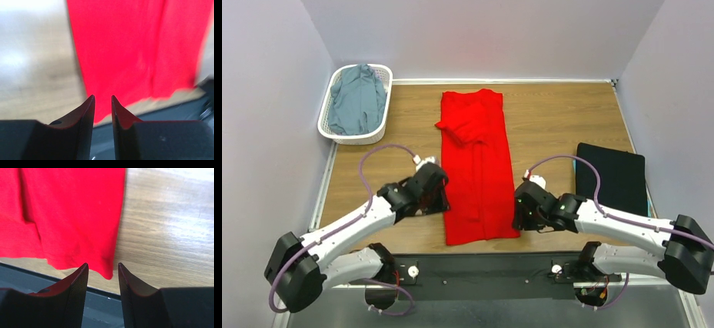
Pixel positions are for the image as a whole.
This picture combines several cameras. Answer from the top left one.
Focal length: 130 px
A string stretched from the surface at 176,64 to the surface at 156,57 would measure 5.8 cm.
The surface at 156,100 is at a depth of 28.4 cm.
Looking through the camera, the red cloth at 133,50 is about 20.9 cm away.
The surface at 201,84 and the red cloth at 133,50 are 18.7 cm apart.
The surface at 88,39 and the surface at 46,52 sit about 5.7 cm from each other.
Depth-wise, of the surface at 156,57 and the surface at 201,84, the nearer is the surface at 156,57.
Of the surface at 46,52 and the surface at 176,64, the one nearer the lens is the surface at 46,52.
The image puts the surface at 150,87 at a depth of 25.5 cm.
